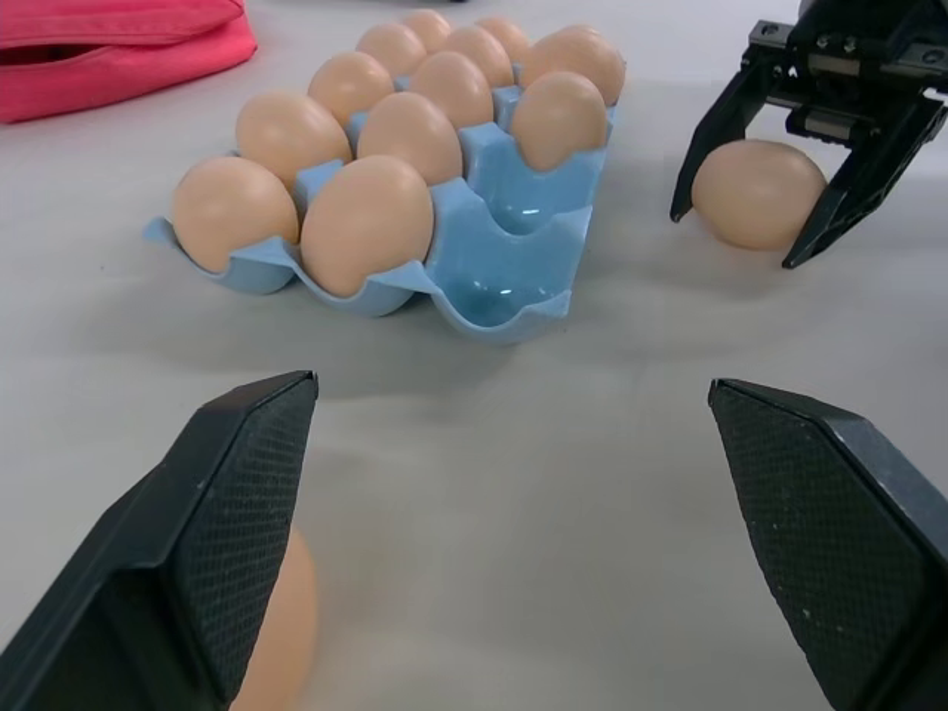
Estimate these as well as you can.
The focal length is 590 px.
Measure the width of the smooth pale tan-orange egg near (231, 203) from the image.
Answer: Looks like 35 mm.
